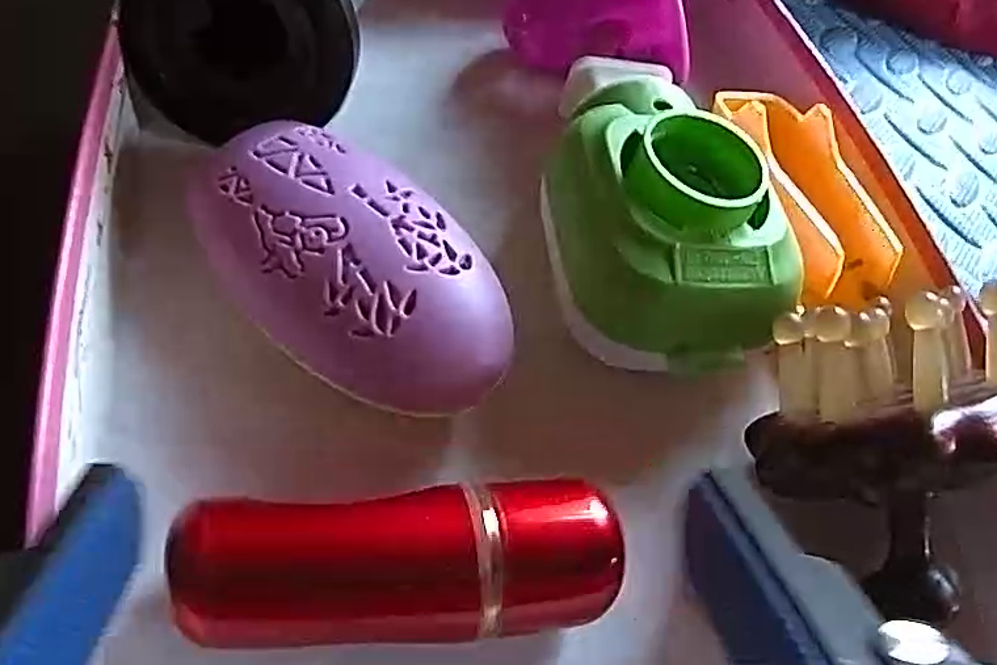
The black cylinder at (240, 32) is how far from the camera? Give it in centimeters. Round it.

17 centimeters

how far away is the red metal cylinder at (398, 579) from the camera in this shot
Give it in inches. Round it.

4 inches

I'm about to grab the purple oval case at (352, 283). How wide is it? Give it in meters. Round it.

0.04 meters

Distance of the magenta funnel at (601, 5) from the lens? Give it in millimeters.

203 millimeters

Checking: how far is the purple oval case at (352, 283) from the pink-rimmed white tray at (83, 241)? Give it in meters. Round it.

0.05 meters

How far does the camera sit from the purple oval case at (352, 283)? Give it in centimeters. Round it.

14 centimeters

